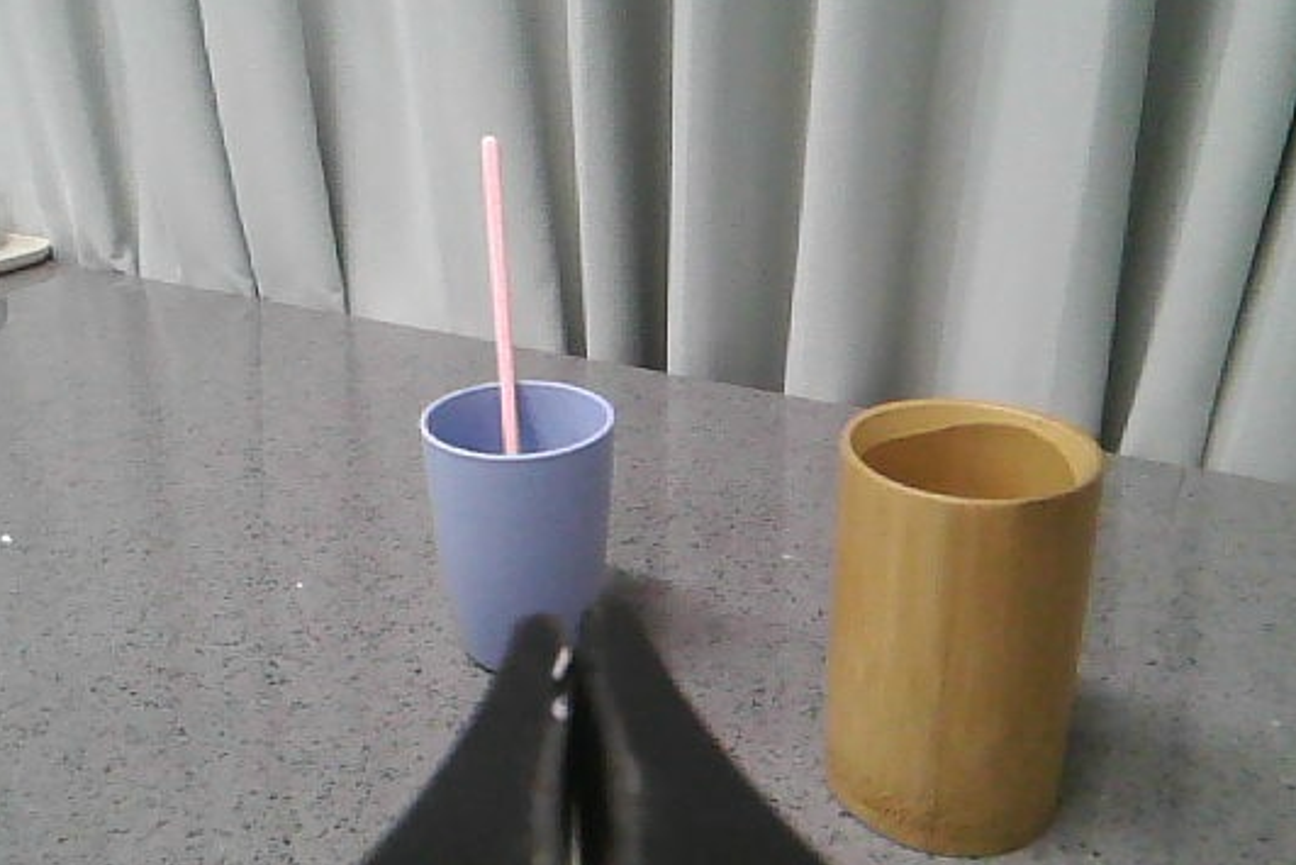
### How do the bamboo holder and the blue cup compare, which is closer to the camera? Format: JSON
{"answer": "bamboo holder"}

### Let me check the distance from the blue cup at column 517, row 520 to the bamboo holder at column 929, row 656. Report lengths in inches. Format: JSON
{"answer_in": 6.1}

